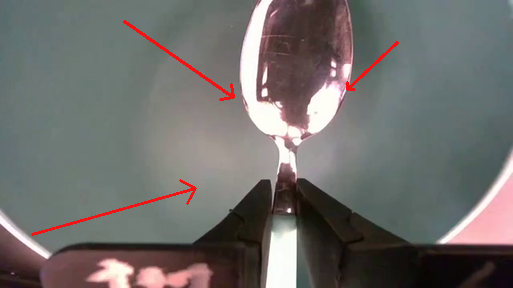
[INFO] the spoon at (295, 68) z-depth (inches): 3.8
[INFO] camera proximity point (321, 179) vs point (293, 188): point (293, 188)
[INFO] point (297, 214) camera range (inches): 3.9
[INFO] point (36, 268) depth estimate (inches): 9.8
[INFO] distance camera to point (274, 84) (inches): 3.9
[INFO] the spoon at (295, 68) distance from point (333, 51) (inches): 0.6
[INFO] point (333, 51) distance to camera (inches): 3.8
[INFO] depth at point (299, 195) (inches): 3.7
